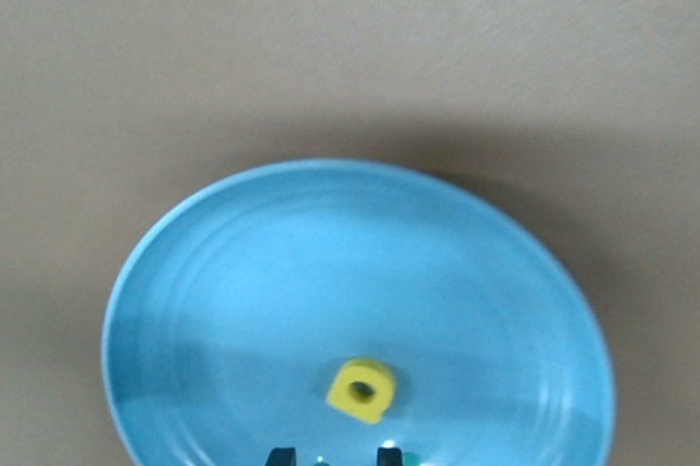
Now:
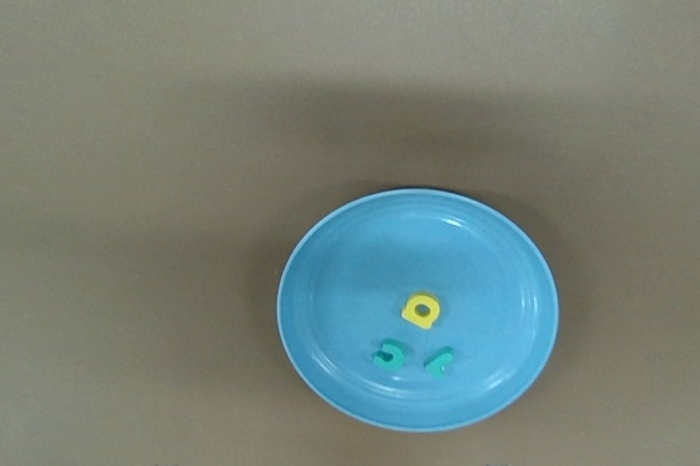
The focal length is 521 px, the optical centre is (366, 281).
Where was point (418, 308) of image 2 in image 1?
[355, 388]
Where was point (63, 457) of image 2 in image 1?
out of view
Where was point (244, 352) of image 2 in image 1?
[85, 436]
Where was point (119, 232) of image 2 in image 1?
out of view
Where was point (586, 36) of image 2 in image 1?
out of view
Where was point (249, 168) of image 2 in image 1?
[60, 125]
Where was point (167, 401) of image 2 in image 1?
out of view
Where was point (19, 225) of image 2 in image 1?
out of view
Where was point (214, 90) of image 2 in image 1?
out of view
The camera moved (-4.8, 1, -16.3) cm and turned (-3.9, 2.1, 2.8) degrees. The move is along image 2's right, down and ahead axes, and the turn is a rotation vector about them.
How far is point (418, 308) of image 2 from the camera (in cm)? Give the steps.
In image 1: (355, 388)
Lens distortion: small
With the camera's turn undone = (355, 388) rotated by (3.9, -2.1, -2.8) degrees = (340, 352)
Shift in x = 340 − 418 = -78 px
Pixels from centre = 340 − 366 = -26 px
Depth = (focal length × move right − pixels from centre × move ahead) ÷ shift = (521 × (-4.8) − (-26) × (-16.3)) ÷ (-78) = (-2500.8 − 423.8) ÷ (-78) = -2924.6 ÷ (-78) = 37.5 cm
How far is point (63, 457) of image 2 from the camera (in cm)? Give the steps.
In image 1: out of view, so can't triangulate
Depth ≈ 50.3 cm
